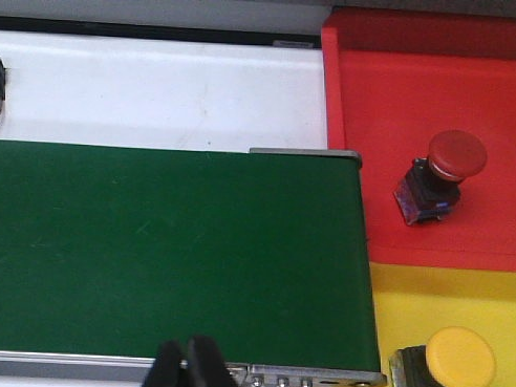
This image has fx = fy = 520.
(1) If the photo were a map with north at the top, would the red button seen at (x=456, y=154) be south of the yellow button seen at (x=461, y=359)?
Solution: no
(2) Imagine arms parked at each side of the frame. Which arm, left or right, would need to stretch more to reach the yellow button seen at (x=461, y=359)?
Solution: left
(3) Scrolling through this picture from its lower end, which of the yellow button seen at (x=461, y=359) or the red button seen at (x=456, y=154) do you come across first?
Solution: the yellow button
